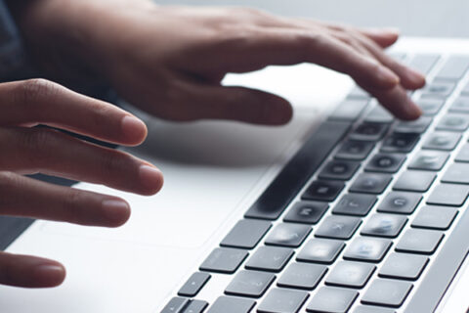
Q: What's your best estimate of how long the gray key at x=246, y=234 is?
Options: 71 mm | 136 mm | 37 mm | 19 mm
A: 19 mm
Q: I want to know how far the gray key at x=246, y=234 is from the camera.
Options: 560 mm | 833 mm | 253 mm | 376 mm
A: 376 mm
